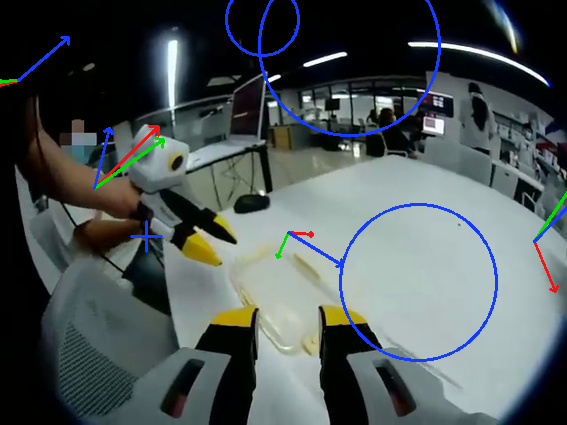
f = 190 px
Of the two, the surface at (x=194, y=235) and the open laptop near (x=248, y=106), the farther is the open laptop near (x=248, y=106).
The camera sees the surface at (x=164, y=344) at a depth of 172 mm.
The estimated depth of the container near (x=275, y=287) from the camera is 265 mm.
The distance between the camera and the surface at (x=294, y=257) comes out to 317 mm.
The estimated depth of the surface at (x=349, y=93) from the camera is 4322 mm.
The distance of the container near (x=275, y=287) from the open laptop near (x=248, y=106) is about 600 mm.
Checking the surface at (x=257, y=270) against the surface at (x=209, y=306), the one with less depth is the surface at (x=209, y=306).
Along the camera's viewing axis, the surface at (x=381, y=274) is 257 mm out.
